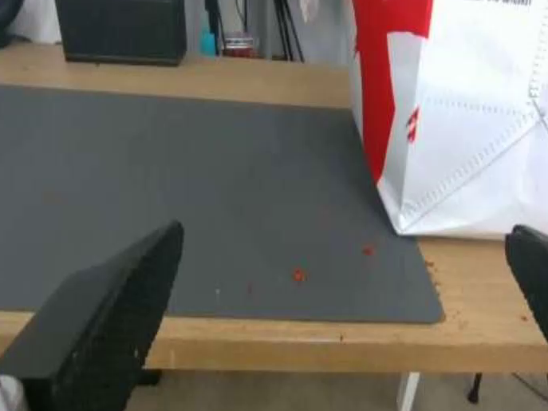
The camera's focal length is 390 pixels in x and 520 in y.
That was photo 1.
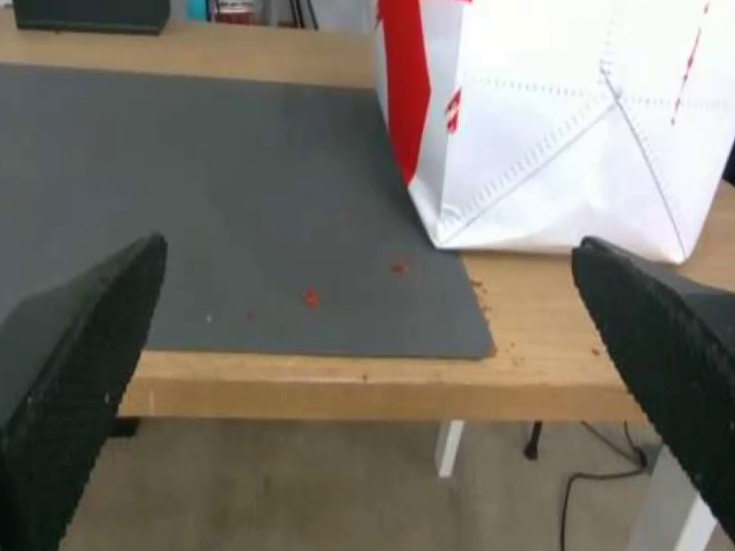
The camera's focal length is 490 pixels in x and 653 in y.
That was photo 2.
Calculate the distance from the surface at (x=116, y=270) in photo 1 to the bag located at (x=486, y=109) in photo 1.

11.5 in

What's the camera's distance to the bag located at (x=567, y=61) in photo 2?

12.0 in

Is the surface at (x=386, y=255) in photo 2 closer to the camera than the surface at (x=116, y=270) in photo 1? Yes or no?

No

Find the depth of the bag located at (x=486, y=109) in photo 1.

11.5 in

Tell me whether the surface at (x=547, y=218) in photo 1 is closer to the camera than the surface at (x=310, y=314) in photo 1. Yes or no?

No

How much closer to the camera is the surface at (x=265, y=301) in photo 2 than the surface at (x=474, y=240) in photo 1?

1.8 in

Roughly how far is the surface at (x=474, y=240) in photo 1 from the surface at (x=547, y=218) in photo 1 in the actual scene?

2.4 in

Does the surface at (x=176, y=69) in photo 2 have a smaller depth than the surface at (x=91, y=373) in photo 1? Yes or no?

No

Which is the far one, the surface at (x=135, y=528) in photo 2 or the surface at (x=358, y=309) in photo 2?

The surface at (x=135, y=528) in photo 2

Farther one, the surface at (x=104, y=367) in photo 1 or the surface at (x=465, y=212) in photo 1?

The surface at (x=465, y=212) in photo 1

